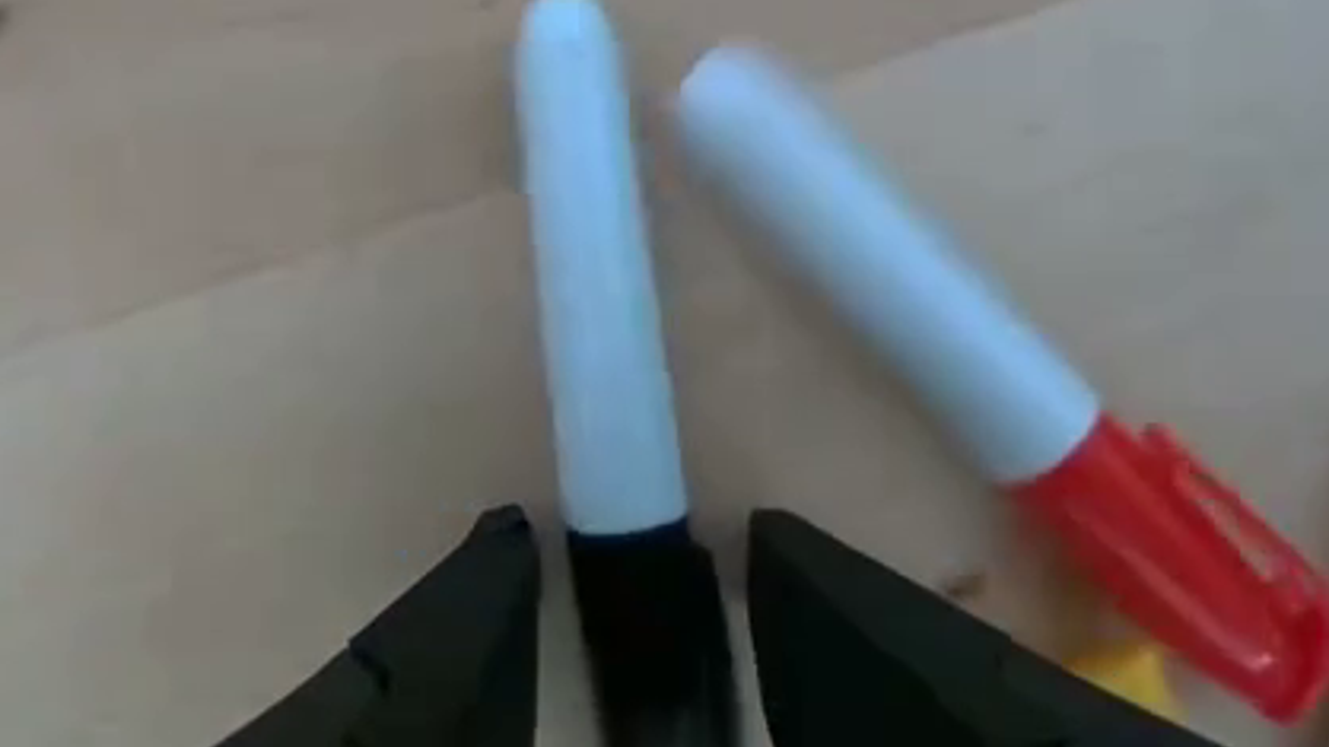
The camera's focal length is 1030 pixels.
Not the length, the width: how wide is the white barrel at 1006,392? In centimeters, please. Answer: I'd put it at 1.1 centimeters.
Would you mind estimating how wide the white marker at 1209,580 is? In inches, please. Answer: About 0.5 inches across.
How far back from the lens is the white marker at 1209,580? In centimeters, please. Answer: It's about 9.5 centimeters away.
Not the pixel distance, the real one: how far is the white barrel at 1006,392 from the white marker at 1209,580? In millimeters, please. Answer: My estimate is 26 millimeters.
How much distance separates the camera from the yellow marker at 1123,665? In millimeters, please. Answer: Its depth is about 104 millimeters.
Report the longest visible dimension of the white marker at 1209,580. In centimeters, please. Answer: Somewhere around 8.6 centimeters.
